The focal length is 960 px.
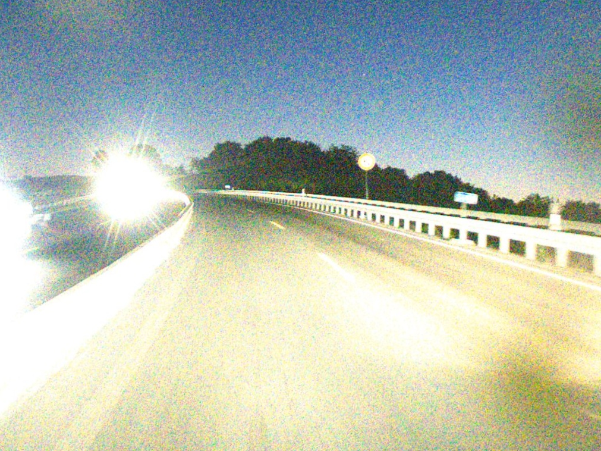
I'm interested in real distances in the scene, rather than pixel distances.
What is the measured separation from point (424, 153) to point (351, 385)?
38107 millimetres

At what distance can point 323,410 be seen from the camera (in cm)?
664

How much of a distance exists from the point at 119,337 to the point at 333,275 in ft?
23.1

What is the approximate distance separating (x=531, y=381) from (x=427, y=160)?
37760 mm

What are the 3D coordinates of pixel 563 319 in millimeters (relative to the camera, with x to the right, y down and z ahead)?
(3019, 1022, 11116)

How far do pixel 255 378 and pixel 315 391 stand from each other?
559 millimetres

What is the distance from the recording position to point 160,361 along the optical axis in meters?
8.34

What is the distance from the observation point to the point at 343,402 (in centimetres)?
679

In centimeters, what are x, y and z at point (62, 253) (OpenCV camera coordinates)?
(-504, 56, 2028)

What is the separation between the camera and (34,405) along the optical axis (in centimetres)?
662

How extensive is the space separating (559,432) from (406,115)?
3972 centimetres

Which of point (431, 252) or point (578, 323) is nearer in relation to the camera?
point (578, 323)

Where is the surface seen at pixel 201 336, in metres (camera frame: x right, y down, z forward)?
(-0.99, 1.05, 9.62)

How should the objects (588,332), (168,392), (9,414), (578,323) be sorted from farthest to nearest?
(578,323) → (588,332) → (168,392) → (9,414)

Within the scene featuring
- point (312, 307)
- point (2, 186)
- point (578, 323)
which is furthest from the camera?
point (2, 186)

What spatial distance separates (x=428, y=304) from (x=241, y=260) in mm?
7213

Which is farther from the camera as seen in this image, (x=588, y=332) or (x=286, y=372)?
(x=588, y=332)

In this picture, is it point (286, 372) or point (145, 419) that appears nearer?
point (145, 419)

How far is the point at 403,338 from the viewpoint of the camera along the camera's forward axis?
383 inches

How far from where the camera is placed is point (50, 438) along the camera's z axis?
5.79m

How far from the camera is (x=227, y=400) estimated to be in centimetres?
678

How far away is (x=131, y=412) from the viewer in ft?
21.0

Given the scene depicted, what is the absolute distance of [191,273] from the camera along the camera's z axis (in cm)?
1637
